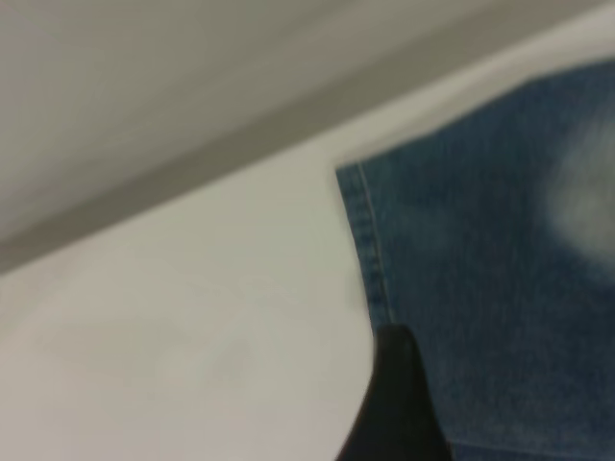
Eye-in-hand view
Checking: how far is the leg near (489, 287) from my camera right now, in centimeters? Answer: Looks like 36.9 centimeters.
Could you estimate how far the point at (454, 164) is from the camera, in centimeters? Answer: Estimated at 37.5 centimeters.
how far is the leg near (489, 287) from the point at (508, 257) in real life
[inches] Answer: Roughly 0.9 inches.
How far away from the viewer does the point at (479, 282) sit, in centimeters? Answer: It's 37.1 centimeters away.
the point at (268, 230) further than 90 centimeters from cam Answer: nope
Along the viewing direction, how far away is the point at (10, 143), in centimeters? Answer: 37.2 centimeters or so.
